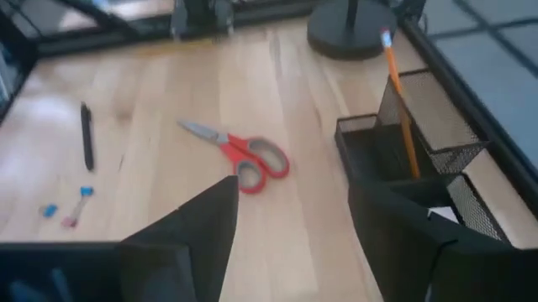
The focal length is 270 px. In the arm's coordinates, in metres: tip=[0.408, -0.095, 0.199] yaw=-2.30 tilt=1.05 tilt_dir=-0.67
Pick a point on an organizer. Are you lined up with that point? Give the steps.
Organizer: at (386, 158)
Going straight down, the gripper lands at: (301, 299)
Offset right in the picture ≈ 0.115 m
Offset up in the picture ≈ 0.151 m
Picture right, in the arm's axes = (cos(yaw), sin(yaw)) = (cos(-2.30), sin(-2.30)) = (-0.666, -0.746)
Picture up, in the arm's axes = (-sin(yaw), cos(yaw)) = (0.746, -0.666)
Move = offset right × picture right + offset up × picture up = 0.115 × (-0.666, -0.746) + 0.151 × (0.746, -0.666) = (0.036, -0.186) m
Target = tip + move = (0.408, -0.095) + (0.036, -0.186) = (0.444, -0.281) m
Length of the move = √(0.036² + (-0.186)²) = 0.189 m
Lined up (within 0.02 m)? 0.189 ≥ 0.02, so no
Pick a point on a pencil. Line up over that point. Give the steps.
Pencil: at (402, 109)
Going straight down, the gripper lands at: (301, 299)
Offset right in the picture ≈ 0.117 m
Offset up in the picture ≈ 0.161 m
Picture right, in the arm's axes = (cos(yaw), sin(yaw)) = (cos(-2.30), sin(-2.30)) = (-0.666, -0.746)
Picture up, in the arm's axes = (-sin(yaw), cos(yaw)) = (0.746, -0.666)
Move = offset right × picture right + offset up × picture up = 0.117 × (-0.666, -0.746) + 0.161 × (0.746, -0.666) = (0.042, -0.195) m
Target = tip + move = (0.408, -0.095) + (0.042, -0.195) = (0.450, -0.290) m
Length of the move = √(0.042² + (-0.195)²) = 0.199 m
Lined up to begin with (within 0.02 m)? 0.199 ≥ 0.02, so no
